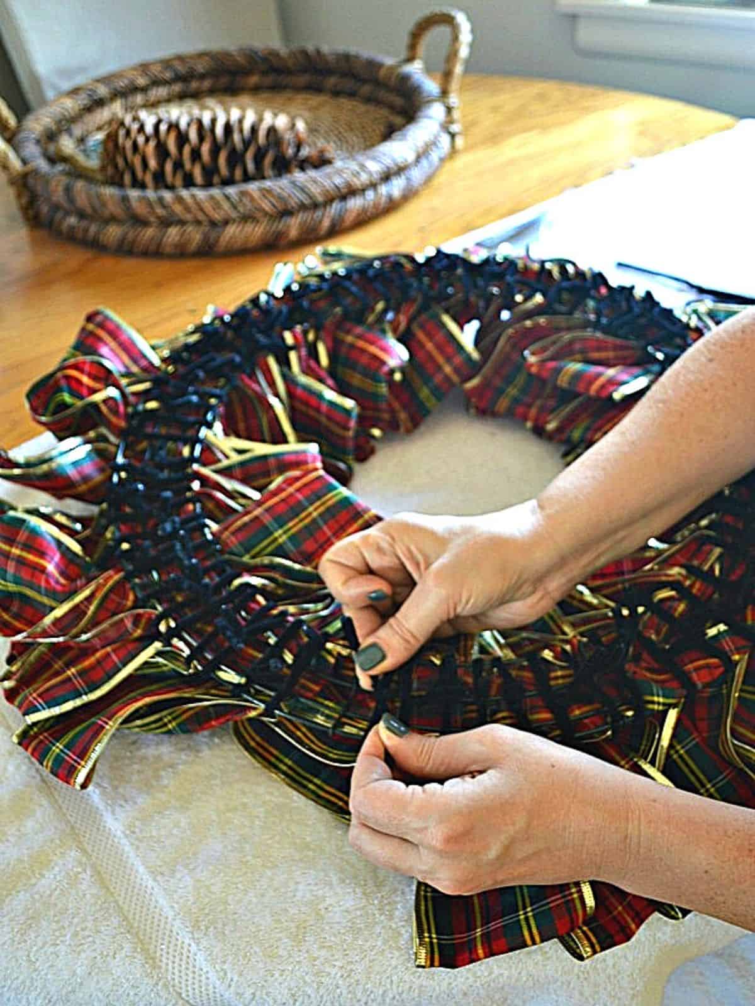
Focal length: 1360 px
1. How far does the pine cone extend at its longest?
200mm
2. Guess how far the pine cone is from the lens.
1195mm
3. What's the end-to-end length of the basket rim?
380mm
